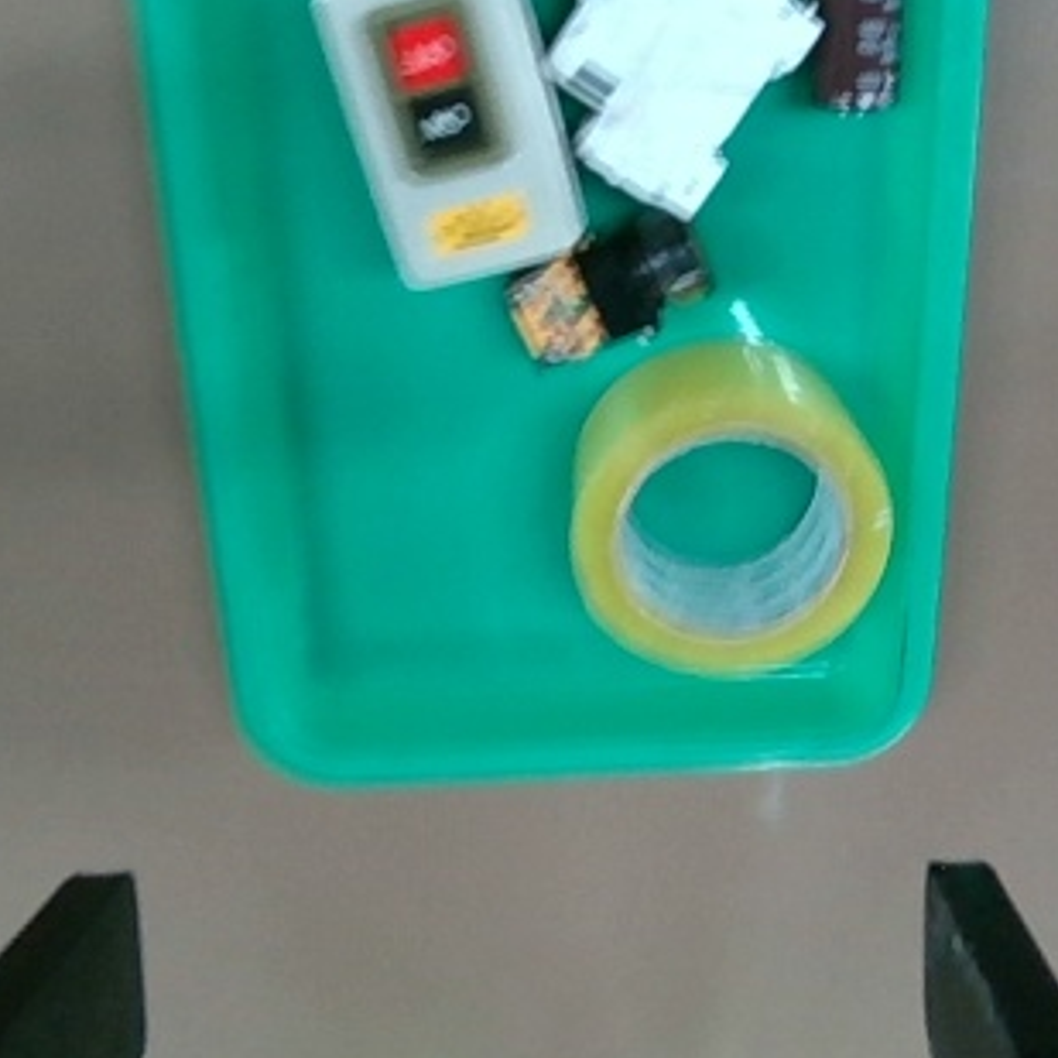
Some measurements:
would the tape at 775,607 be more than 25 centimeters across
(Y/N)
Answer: N
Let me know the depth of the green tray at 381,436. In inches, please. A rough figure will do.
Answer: around 19 inches
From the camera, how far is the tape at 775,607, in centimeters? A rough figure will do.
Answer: around 48 centimeters
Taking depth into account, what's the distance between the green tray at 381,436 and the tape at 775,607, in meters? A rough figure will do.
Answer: around 0.16 meters
